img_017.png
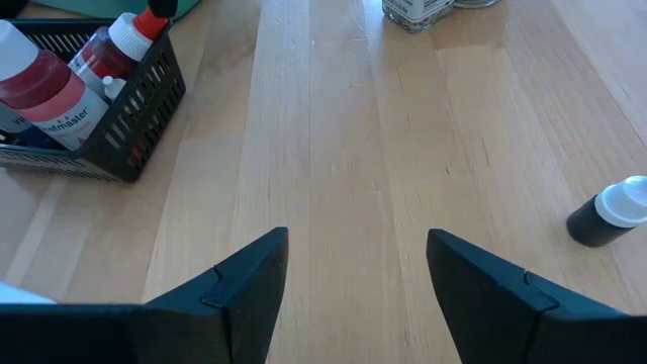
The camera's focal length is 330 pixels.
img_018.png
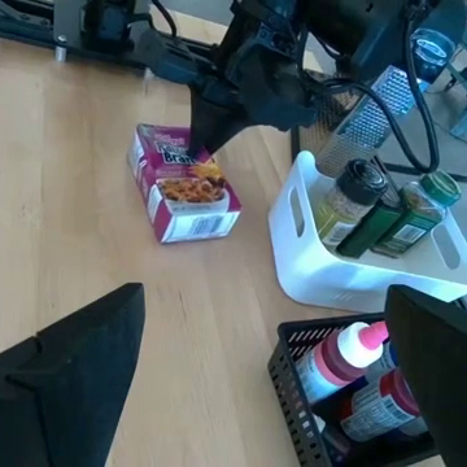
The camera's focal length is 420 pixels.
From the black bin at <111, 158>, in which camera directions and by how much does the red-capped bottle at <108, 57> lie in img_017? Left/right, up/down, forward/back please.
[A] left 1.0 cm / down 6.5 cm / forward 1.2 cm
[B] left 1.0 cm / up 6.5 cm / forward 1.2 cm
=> [B] left 1.0 cm / up 6.5 cm / forward 1.2 cm
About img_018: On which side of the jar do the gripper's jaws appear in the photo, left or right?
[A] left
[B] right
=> [A] left
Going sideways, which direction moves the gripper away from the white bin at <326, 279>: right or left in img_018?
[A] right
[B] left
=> [B] left
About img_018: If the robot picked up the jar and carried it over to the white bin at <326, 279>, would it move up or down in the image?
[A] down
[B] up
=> [A] down
